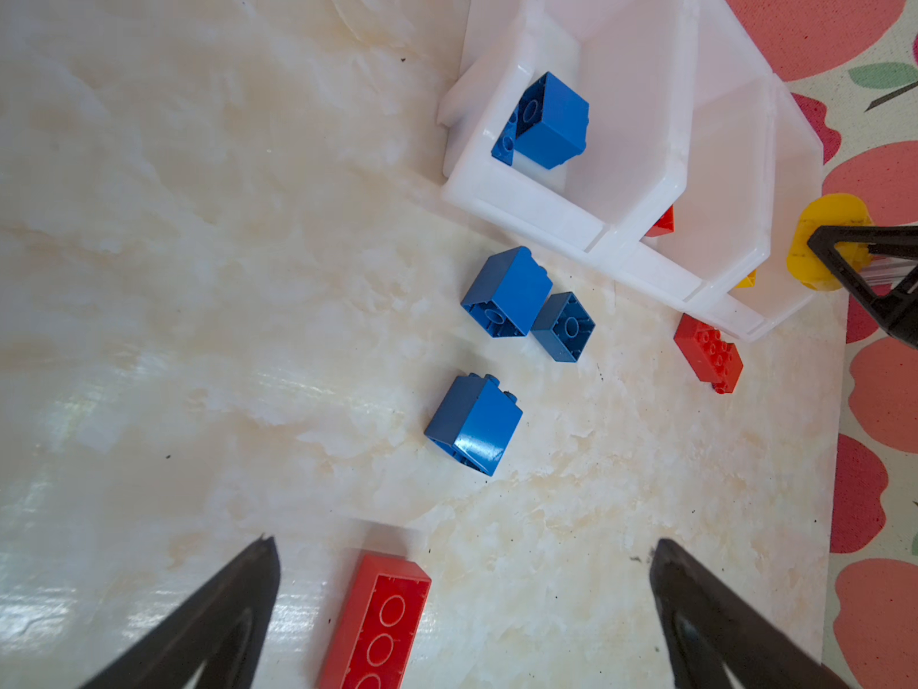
Q: Want to know: the small blue studded plastic brick located at (553, 111) or the blue block located at (473, 424), nearer the gripper tips?
A: The blue block
